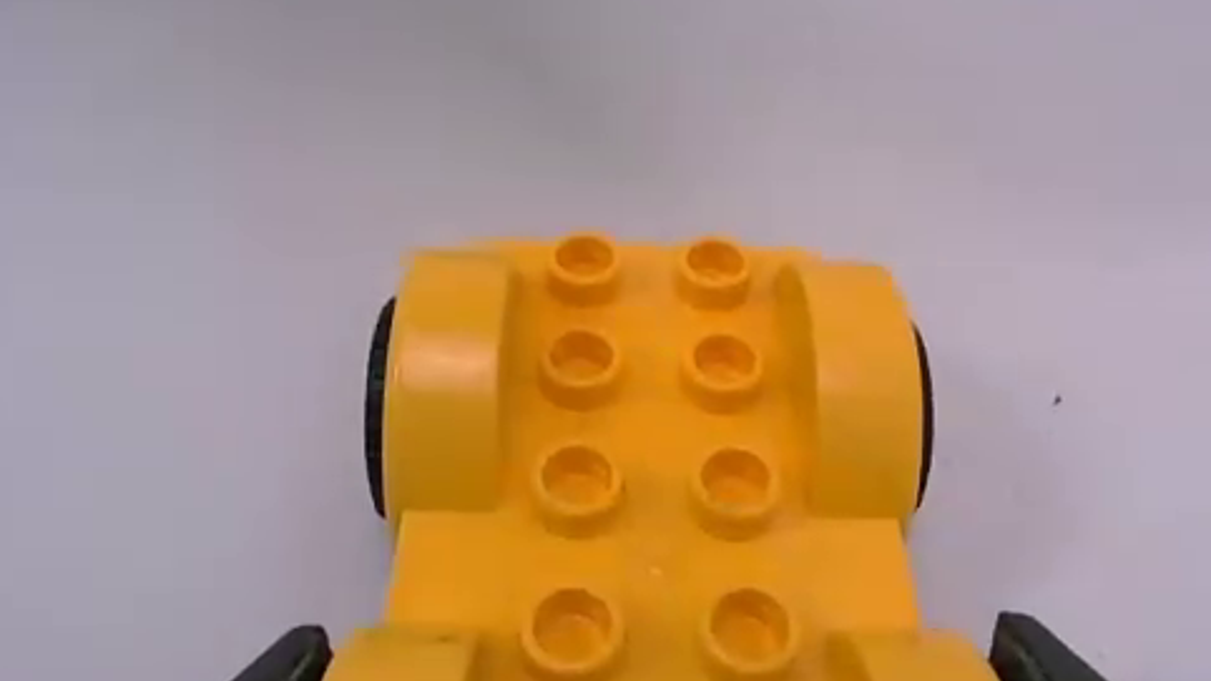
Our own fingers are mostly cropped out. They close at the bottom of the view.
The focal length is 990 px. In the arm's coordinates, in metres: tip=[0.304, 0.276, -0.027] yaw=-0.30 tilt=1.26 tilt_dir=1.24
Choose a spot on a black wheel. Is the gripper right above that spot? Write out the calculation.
Black wheel: at (373, 420)
Spot straight below the gripper: (666, 679)
Error right in the picture ≈ -0.032 m
Error up in the picture ≈ 0.026 m
Picture right, in the arm's axes = (cos(yaw), sin(yaw)) = (cos(-0.30), sin(-0.30)) = (0.955, -0.296)
Picture up, in the arm's axes = (-sin(yaw), cos(yaw)) = (0.296, 0.955)
Move = error right × picture right + error up × picture up = -0.032 × (0.955, -0.296) + 0.026 × (0.296, 0.955) = (-0.023, 0.034) m
Target = tip + move = (0.304, 0.276) + (-0.023, 0.034) = (0.281, 0.310) m
Length of the move = √((-0.023)² + 0.034²) = 0.041 m
Lined up (within 0.02 m)? 0.041 ≥ 0.02, so no
